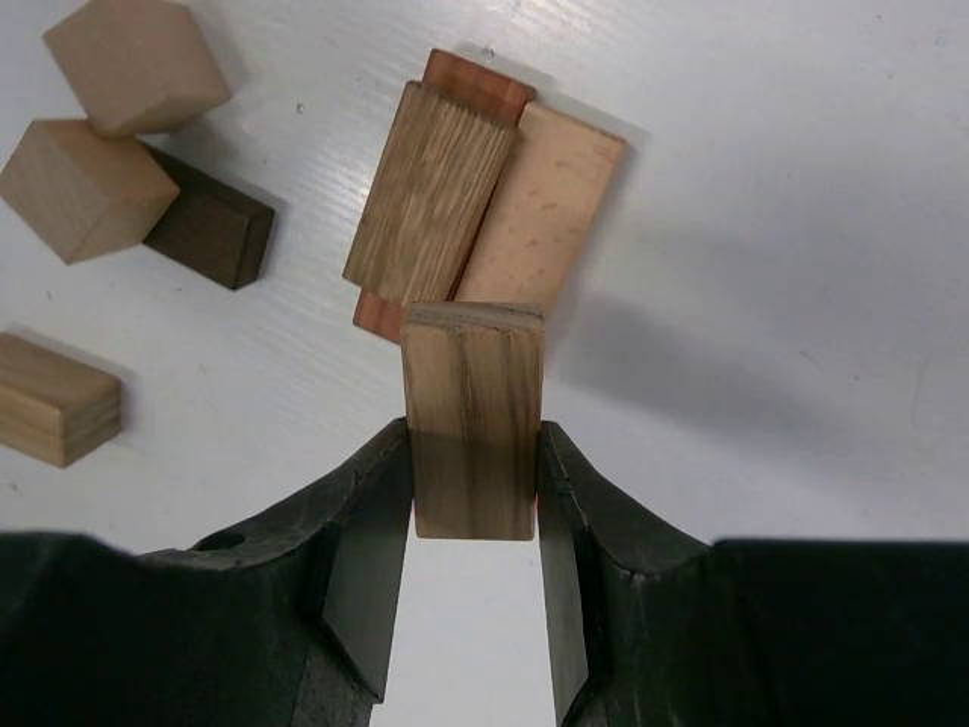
If the box drawn around the dark block located at <217, 227> is expanded until it covers the brown wood block located at <473, 355> too, which vertical edge of the box stays where it was, the right or left one? Answer in JSON. Answer: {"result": "left"}
If I drag the brown wood block located at <473, 355> straight toward the dark block located at <217, 227>, which way does it move in the image, left or right? Answer in JSON. Answer: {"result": "left"}
